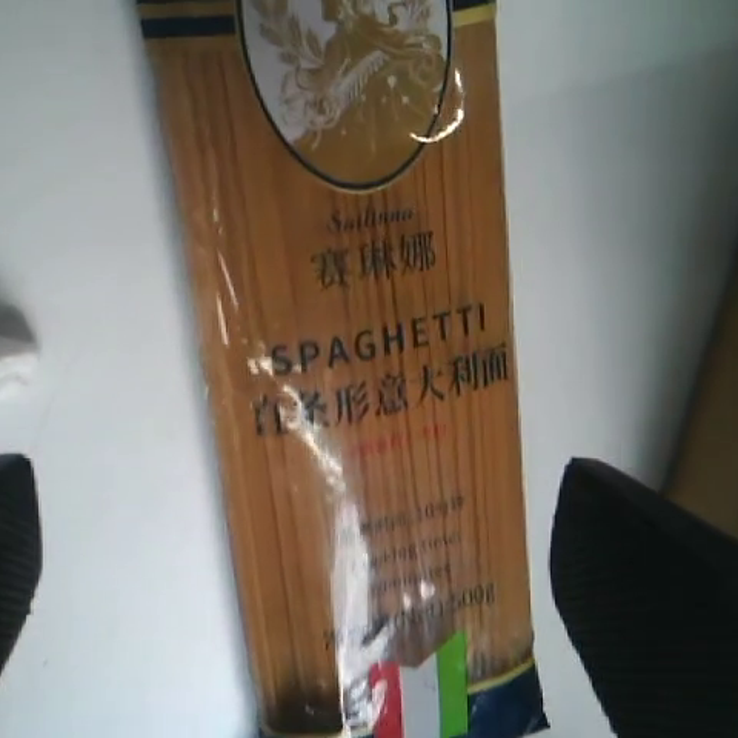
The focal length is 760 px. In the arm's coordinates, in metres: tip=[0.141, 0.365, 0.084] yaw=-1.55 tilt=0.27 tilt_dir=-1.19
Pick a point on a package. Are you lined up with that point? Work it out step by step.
Package: pixel (359, 354)
Going straight down, the gripper lands at: (207, 382)
Gap right in the image ≈ 0.040 m
Gap up in the image ≈ 0.008 m
Image right, in the arm's axes = (cos(yaw), sin(yaw)) = (cos(-1.55), sin(-1.55)) = (0.021, -1.000)
Image up, in the arm's axes = (-sin(yaw), cos(yaw)) = (1.000, 0.021)
Move = gap right × image right + gap up × image up = 0.040 × (0.021, -1.000) + 0.008 × (1.000, 0.021) = (0.009, -0.040) m
Goal = tip + move = (0.141, 0.365) + (0.009, -0.040) = (0.150, 0.325) m
Distance to move = √(0.009² + (-0.040)²) = 0.041 m
Lined up (within 0.02 m)? 0.041 ≥ 0.02, so no
